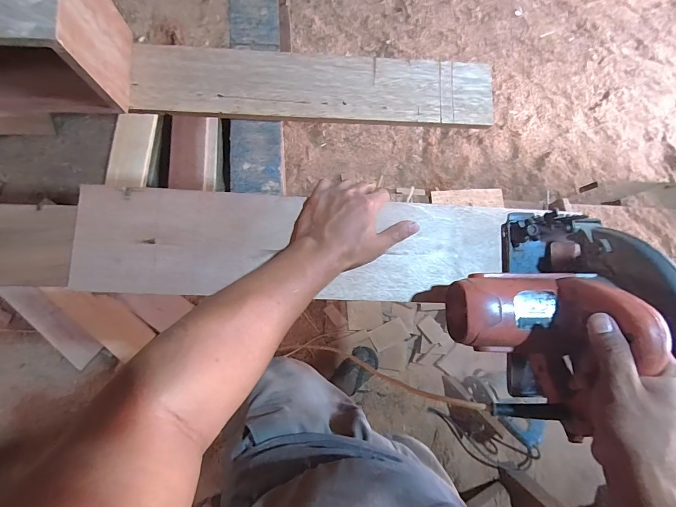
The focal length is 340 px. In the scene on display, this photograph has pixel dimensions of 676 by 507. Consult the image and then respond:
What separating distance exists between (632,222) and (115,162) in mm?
1521

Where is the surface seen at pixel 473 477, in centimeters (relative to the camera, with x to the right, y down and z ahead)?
(44.3, 73.6, 112.5)

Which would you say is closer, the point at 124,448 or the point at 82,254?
the point at 124,448

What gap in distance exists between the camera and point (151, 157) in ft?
3.317

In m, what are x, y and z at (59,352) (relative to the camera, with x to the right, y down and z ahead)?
(-0.887, 0.315, 1.065)

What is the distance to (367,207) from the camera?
0.422 metres

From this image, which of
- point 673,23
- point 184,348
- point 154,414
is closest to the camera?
point 154,414

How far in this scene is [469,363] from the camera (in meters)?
1.223

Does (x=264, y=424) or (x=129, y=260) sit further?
(x=264, y=424)

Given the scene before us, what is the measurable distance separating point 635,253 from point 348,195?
0.321 metres

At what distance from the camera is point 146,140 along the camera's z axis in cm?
99.5

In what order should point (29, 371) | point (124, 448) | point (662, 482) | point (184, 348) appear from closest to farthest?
point (124, 448) < point (184, 348) < point (662, 482) < point (29, 371)

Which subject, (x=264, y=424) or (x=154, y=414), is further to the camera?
(x=264, y=424)

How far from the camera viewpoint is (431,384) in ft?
4.043

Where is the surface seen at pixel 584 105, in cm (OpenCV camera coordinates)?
(96.5, -58.0, 139.0)

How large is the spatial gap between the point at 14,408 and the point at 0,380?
0.313 feet

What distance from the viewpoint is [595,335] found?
32.1cm

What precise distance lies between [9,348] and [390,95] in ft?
4.346

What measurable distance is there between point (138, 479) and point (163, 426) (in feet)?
0.117

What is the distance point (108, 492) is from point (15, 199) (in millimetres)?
1363

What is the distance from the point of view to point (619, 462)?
29.6cm

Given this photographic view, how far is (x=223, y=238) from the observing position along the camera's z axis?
0.436m

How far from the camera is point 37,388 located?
1.048 metres
